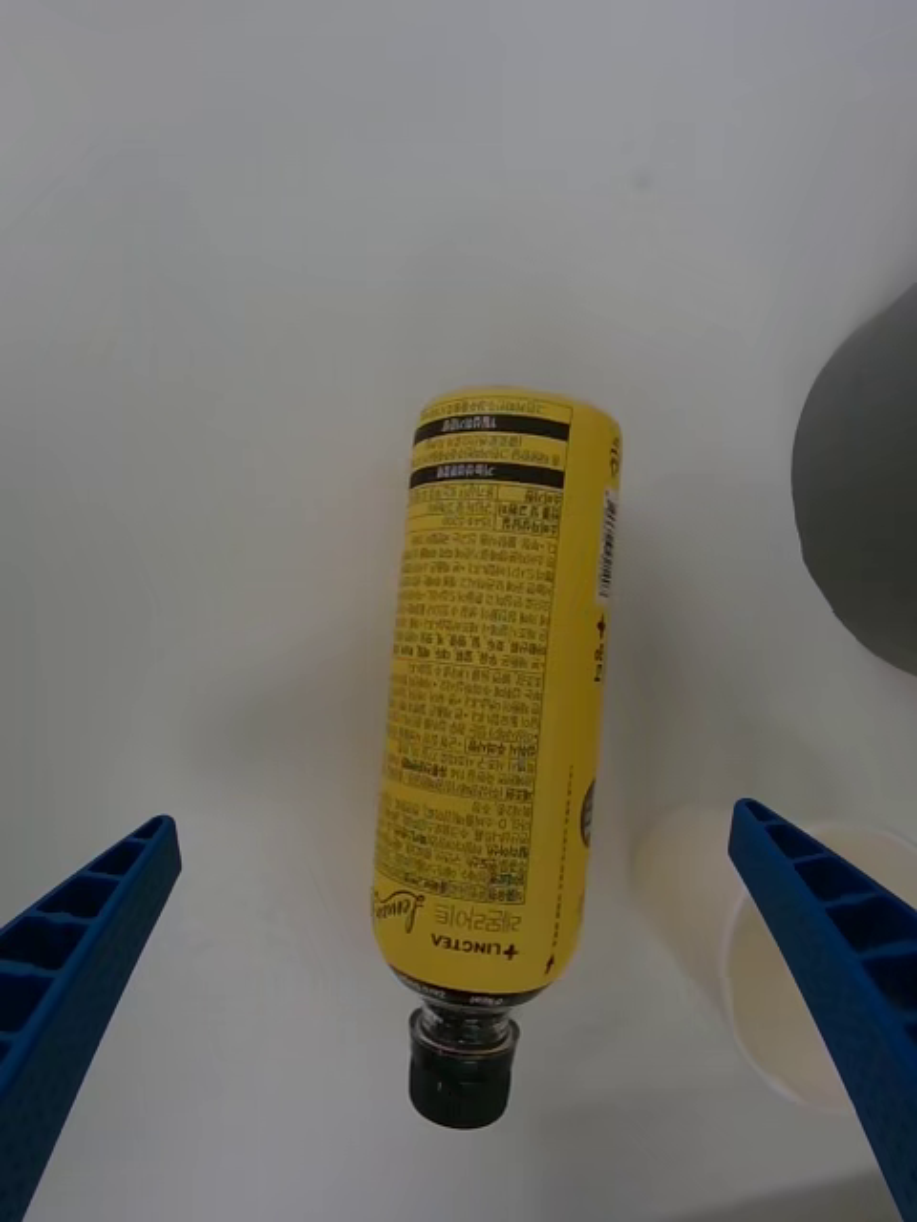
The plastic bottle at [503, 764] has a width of 0.06 meters.
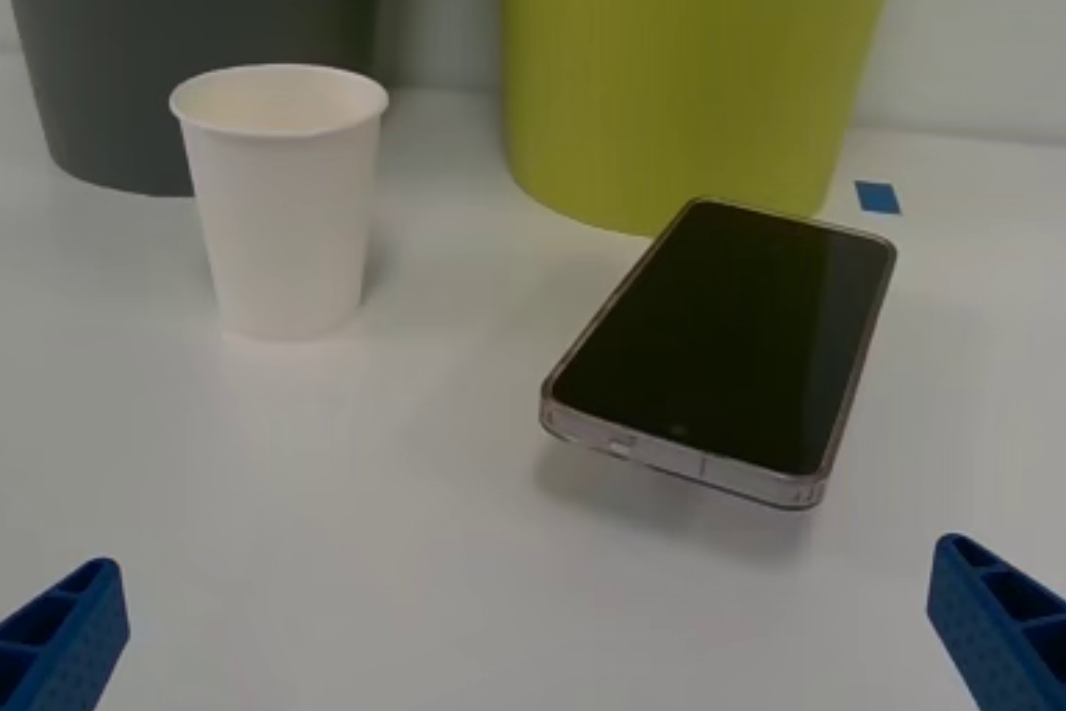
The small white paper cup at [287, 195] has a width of 0.06 meters.
